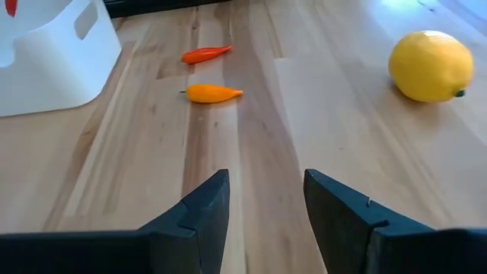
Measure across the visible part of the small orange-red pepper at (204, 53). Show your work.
Physical size ≈ 5.9 cm
Edge pixels: (182, 60), (231, 46)
Size in pixels = √((231 - 182)² + (60 - 46)²) = 51 px
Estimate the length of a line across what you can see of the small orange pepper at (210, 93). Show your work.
Physical size ≈ 5.4 cm
Edge pixels: (186, 93), (242, 93)
Size in pixels = 242 - 186 = 56 px
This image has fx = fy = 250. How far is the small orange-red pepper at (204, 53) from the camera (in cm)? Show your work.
Depth = focal length · physical size / size in pixels = 250 · 5.9 / 51 = 28.9 cm
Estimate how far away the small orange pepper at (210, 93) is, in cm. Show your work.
Depth = focal length · physical size / size in pixels = 250 · 5.4 / 56 = 24.1 cm
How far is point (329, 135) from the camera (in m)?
0.198
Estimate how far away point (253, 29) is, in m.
0.321
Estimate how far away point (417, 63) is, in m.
0.191
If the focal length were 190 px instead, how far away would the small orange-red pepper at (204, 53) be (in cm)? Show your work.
Depth = focal length · physical size / size in pixels = 190 · 5.9 / 51 = 22.0 cm
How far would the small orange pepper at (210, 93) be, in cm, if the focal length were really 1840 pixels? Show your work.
Depth = focal length · physical size / size in pixels = 1840 · 5.4 / 56 = 177.4 cm
